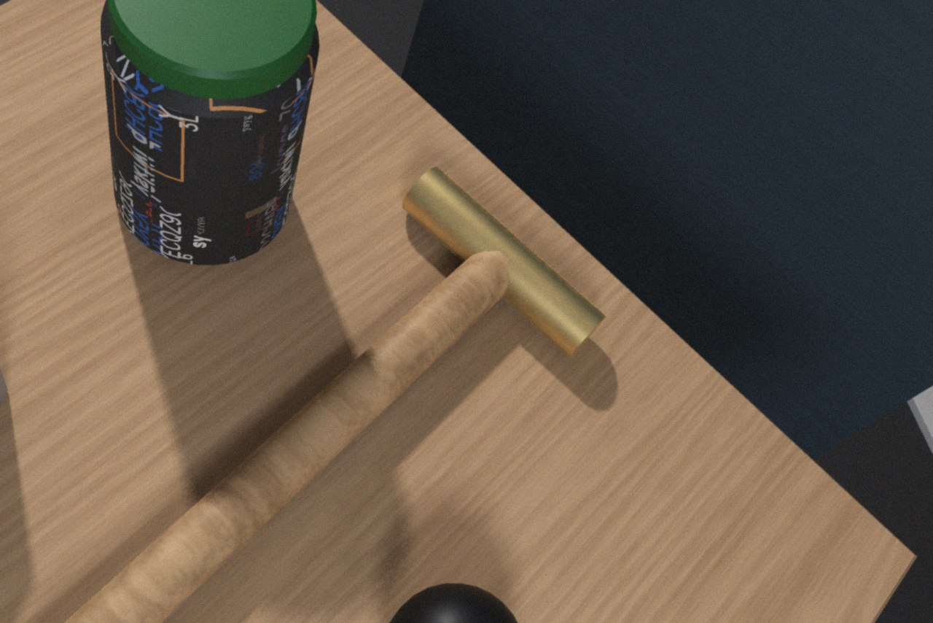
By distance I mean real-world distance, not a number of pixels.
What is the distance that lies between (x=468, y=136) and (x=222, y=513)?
2.131ft

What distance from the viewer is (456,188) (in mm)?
499

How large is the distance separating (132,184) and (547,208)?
23.22 inches

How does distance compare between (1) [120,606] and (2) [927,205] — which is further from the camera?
(2) [927,205]

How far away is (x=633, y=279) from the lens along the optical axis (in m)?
0.952

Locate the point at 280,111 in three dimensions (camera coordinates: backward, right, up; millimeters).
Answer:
(-389, -70, 75)

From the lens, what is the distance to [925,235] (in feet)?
2.326

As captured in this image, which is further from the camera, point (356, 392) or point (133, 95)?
point (356, 392)

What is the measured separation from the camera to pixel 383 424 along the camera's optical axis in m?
0.461

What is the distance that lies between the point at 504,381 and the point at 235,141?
0.173 m

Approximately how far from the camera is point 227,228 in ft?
1.457

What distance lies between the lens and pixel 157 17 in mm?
363

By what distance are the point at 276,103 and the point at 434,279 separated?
0.145 meters

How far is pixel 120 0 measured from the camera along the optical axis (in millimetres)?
363

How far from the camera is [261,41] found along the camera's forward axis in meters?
0.370

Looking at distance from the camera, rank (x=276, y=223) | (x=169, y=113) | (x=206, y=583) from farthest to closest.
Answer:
1. (x=276, y=223)
2. (x=206, y=583)
3. (x=169, y=113)

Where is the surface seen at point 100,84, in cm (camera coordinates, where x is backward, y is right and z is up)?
(-50.4, -17.9, 11.1)
